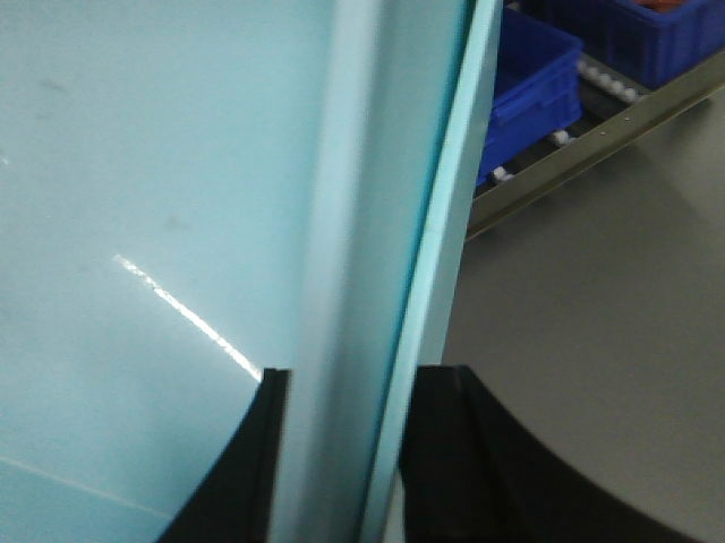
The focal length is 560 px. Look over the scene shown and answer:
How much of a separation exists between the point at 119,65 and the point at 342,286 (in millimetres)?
144

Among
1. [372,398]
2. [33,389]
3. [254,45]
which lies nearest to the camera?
[372,398]

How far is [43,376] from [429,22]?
0.619 ft

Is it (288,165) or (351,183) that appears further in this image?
(288,165)

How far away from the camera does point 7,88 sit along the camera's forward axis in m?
0.201

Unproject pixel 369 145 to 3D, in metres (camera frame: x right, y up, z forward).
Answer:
(0.001, 0.017, 0.086)

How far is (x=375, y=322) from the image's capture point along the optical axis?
0.098 meters

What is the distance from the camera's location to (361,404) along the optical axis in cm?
9.6

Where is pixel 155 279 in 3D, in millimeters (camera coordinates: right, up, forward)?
(-72, -9, 196)

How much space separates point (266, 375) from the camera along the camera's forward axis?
0.106 m

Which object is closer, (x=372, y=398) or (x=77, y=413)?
(x=372, y=398)

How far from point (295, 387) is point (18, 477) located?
0.558ft

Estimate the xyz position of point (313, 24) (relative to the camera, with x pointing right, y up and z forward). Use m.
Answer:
(-0.015, 0.068, 0.167)

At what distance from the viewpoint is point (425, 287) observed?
0.106 m

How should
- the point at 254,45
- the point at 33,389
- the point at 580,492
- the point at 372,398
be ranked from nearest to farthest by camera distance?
the point at 580,492, the point at 372,398, the point at 254,45, the point at 33,389

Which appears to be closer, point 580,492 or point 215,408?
point 580,492

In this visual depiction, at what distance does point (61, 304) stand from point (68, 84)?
0.077m

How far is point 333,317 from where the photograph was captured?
9.0cm

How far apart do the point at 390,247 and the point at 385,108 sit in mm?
25

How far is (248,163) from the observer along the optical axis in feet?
0.615

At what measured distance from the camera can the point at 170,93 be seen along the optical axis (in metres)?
0.189

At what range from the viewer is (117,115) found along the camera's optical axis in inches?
7.62
